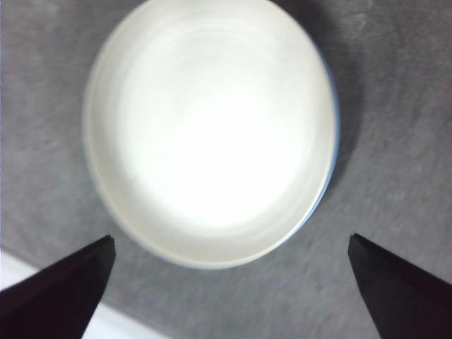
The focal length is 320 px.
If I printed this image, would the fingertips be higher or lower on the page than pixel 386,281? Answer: Higher.
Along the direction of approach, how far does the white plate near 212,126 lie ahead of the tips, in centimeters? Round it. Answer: About 16 cm.
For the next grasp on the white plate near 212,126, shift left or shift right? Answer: Left.
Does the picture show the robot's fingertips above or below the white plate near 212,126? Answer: Below.
